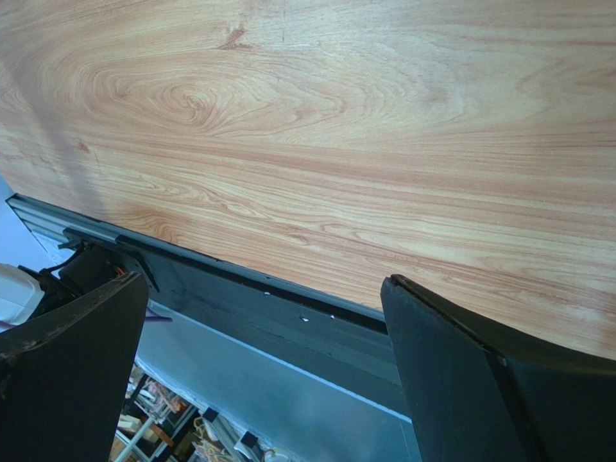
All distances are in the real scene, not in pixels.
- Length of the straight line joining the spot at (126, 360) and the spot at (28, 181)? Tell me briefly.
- They're about 58.5 cm apart.
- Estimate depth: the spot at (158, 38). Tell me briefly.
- It's about 24.9 cm away.
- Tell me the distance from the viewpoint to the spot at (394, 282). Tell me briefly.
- Somewhere near 13.8 cm.
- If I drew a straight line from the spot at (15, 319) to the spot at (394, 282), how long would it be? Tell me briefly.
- Close to 47.7 cm.
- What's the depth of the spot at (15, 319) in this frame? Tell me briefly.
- That's 43.7 cm.
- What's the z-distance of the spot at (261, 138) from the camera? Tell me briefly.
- Roughly 26.1 cm.
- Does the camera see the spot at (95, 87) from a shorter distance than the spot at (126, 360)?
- No.
